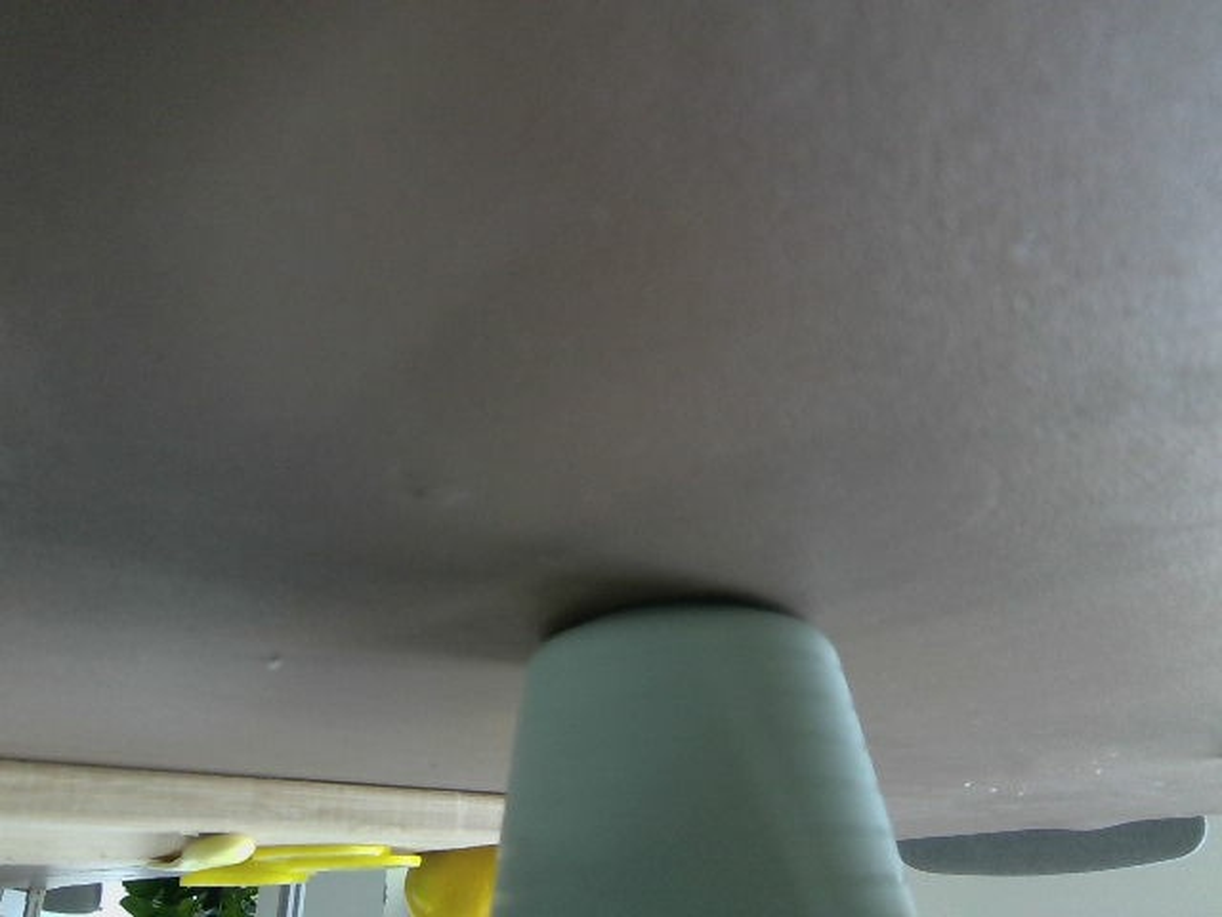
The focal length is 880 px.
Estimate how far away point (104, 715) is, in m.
0.210
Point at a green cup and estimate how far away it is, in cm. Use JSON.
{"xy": [694, 774], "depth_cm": 12.6}
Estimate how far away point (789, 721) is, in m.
0.134
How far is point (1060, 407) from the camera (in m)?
0.091
